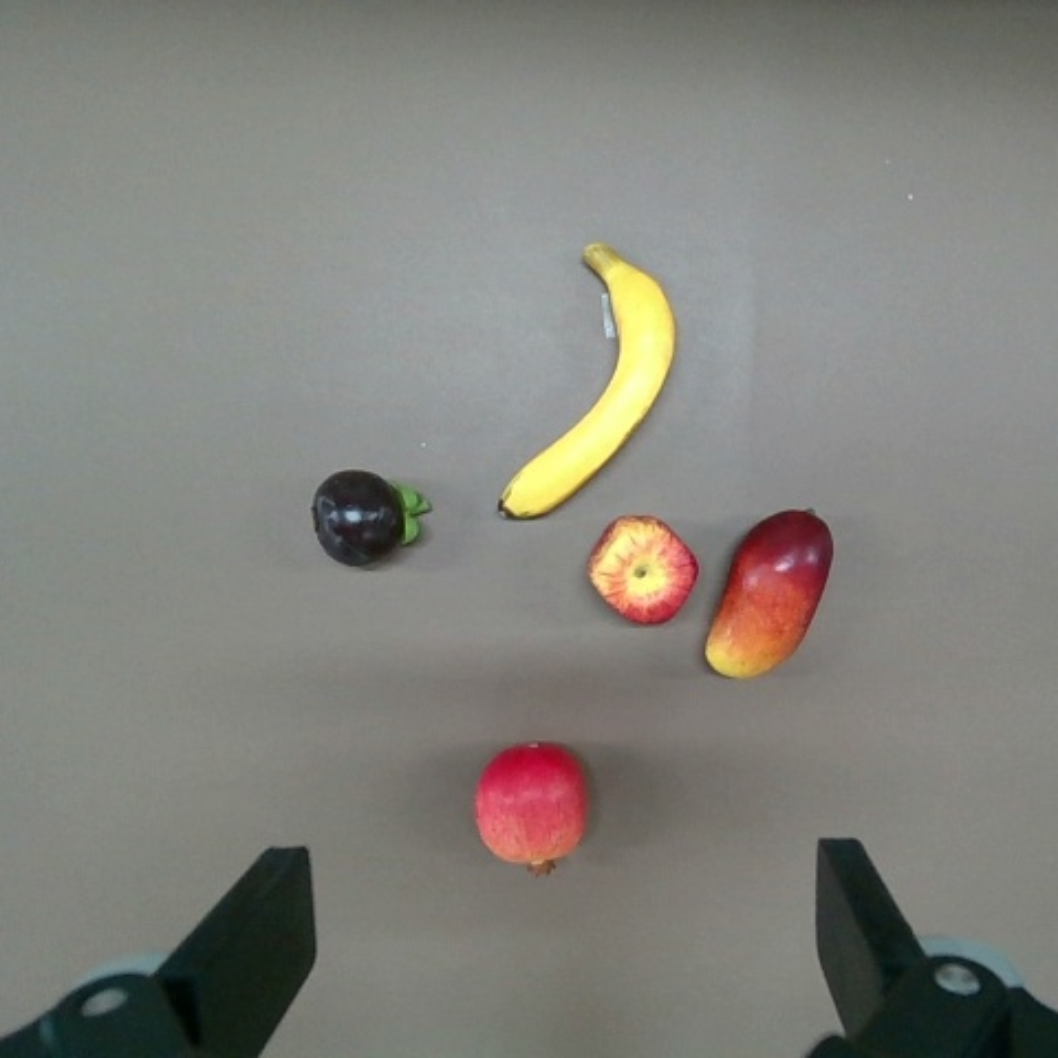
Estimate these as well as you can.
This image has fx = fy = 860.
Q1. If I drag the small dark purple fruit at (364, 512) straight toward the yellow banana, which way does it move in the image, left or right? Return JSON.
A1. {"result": "right"}

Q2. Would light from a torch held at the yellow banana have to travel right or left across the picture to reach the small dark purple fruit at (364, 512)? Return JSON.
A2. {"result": "left"}

